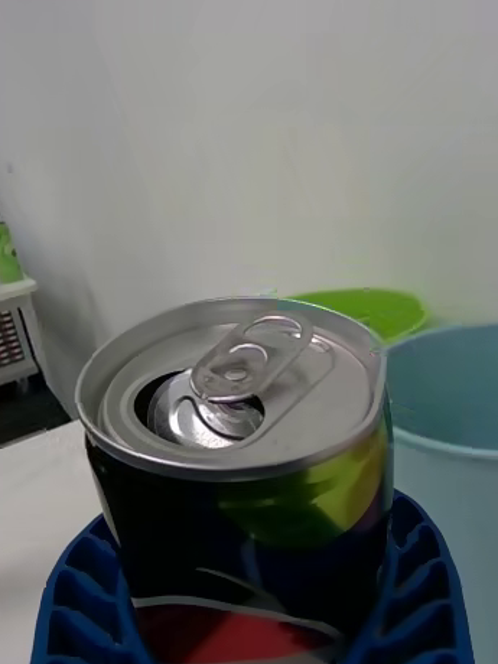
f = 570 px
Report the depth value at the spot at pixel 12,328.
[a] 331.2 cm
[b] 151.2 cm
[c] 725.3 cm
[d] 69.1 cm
a
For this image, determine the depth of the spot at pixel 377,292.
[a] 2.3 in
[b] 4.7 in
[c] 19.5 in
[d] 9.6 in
c
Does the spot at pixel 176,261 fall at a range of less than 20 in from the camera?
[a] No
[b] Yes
a
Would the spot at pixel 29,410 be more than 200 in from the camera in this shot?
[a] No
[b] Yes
a
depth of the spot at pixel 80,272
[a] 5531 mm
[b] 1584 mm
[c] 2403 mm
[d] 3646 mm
b
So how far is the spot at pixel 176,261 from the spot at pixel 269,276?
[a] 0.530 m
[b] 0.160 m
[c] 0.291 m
c
